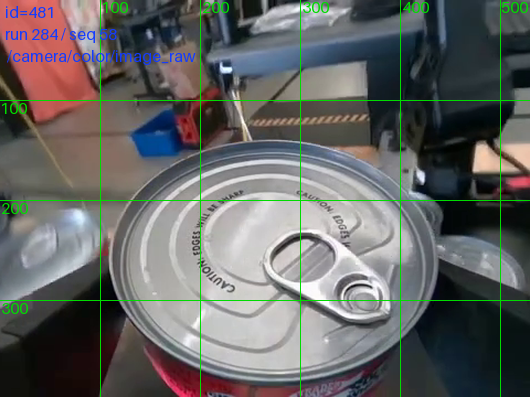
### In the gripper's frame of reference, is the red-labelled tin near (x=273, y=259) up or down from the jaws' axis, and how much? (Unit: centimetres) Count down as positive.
-0.8

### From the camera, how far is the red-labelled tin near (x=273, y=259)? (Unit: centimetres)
9.5

